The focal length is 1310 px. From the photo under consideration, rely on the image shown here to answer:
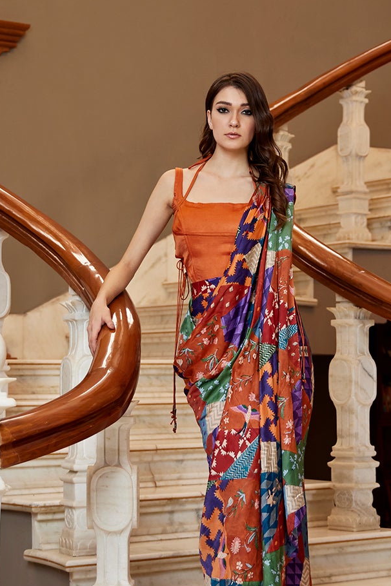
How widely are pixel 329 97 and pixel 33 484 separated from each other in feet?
12.0

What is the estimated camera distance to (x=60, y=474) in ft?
13.4

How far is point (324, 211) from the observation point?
241 inches

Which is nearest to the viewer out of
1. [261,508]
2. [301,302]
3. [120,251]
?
[261,508]

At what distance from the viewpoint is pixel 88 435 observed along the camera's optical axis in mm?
2824

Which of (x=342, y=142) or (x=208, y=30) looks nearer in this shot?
(x=342, y=142)

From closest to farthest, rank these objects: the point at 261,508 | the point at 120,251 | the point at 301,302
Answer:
the point at 261,508, the point at 301,302, the point at 120,251

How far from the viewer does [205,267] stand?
10.5ft

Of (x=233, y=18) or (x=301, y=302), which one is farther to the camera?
(x=233, y=18)

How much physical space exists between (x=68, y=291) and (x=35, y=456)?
350cm

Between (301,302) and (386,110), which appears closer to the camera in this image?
(301,302)

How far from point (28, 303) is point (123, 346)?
3.17 meters

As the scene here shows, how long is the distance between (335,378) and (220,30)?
3171mm

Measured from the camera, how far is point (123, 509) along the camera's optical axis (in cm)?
297

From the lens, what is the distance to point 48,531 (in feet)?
12.0

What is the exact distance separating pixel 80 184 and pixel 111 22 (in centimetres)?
83

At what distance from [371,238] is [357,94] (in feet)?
2.09

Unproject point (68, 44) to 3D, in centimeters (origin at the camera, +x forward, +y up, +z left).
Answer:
(632, 119, 60)

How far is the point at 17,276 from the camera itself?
241 inches

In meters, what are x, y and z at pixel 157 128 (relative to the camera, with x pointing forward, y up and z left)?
(6.55, 0.82, 0.19)

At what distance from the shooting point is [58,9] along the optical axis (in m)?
6.31

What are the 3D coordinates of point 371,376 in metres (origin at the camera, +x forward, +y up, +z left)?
(4.09, -0.26, -0.56)

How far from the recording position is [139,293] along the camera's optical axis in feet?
21.1
